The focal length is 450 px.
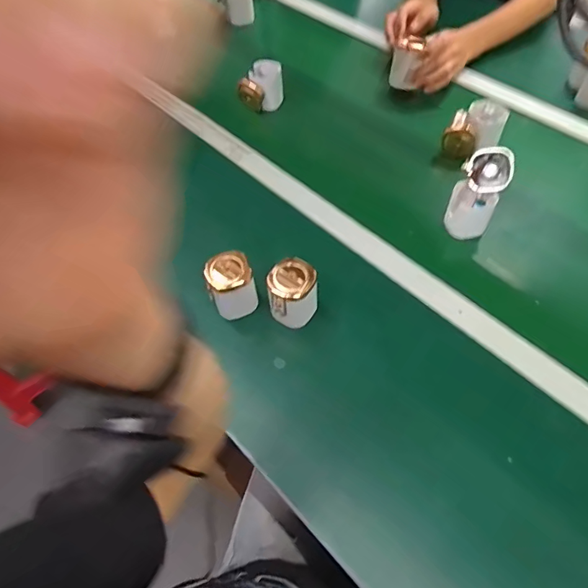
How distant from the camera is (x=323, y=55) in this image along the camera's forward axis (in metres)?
1.198

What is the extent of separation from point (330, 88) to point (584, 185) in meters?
0.708

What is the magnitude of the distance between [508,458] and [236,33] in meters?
1.046

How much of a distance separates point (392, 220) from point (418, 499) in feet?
1.736

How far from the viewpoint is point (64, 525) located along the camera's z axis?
267 mm

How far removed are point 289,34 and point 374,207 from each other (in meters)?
0.577

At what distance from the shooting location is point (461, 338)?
55.8 cm

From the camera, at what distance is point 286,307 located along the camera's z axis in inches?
21.82

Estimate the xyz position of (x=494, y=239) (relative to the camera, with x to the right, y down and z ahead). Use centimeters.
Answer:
(38.1, -10.5, 85.1)

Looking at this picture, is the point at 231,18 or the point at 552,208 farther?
the point at 231,18

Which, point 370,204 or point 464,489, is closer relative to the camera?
point 464,489

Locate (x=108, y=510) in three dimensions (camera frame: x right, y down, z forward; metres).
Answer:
(-0.117, 0.136, 0.280)

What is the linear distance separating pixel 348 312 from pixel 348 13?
1.033 m

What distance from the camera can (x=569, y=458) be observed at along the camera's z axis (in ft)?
1.506

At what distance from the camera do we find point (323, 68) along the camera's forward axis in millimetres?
1210

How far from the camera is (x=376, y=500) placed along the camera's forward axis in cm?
51.7

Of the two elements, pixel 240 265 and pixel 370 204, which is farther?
pixel 370 204

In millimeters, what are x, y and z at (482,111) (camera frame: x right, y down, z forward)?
(295, -287, 701)

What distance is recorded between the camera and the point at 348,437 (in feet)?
1.857

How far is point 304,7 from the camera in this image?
1.124 metres

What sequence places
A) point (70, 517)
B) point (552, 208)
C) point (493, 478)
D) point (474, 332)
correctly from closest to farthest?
point (70, 517) < point (493, 478) < point (474, 332) < point (552, 208)

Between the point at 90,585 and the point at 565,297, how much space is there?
2.884 feet

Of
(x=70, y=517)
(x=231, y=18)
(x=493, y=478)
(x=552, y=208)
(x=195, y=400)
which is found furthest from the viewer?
(x=231, y=18)
